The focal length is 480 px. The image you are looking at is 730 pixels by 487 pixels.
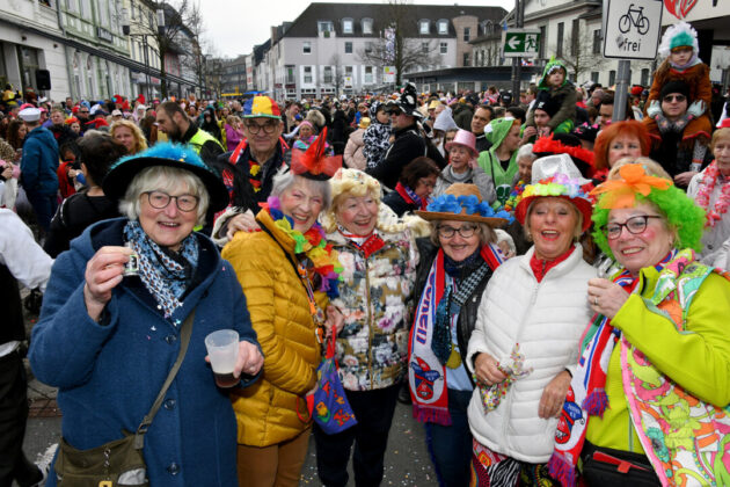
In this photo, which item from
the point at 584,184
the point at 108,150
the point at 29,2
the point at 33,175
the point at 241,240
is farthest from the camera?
the point at 29,2

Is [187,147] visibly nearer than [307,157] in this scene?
Yes

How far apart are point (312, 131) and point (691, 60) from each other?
692 centimetres

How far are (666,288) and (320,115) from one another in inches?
381

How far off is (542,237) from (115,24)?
3653cm

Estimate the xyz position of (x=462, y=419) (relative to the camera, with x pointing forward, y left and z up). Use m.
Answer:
(2.69, -0.55, -0.98)

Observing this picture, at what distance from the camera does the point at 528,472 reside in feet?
8.00

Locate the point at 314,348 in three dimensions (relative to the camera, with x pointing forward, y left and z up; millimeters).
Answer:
(2504, 262, -544)

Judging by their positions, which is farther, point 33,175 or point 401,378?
point 33,175

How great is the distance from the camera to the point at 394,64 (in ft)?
115

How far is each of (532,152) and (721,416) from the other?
9.55 feet

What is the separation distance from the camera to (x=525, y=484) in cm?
249

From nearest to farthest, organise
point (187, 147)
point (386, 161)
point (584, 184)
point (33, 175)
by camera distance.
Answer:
point (187, 147)
point (584, 184)
point (386, 161)
point (33, 175)

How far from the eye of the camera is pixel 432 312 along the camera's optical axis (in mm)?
2680

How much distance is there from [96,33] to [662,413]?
3295cm

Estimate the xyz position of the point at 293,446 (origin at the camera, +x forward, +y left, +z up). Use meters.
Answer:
(2.61, 0.39, -1.10)

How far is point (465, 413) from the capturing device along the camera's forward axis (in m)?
2.69

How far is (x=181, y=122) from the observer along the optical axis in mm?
5766

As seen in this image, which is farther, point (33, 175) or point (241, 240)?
point (33, 175)

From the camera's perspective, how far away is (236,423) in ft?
7.10

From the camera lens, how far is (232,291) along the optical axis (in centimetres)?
204

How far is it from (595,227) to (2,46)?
73.9 feet

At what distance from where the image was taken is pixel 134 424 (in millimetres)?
1748
